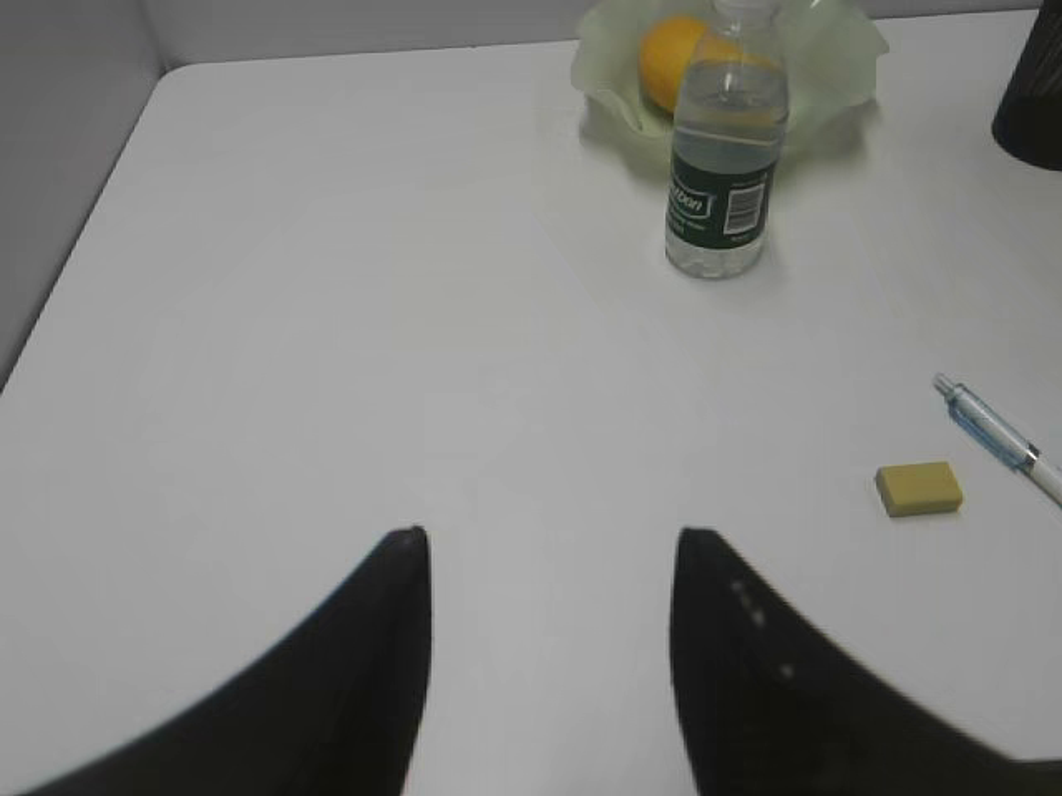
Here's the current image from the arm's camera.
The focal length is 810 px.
The length of the yellow eraser is about 3.4 cm.
The estimated width of the yellow eraser is 2.2 cm.
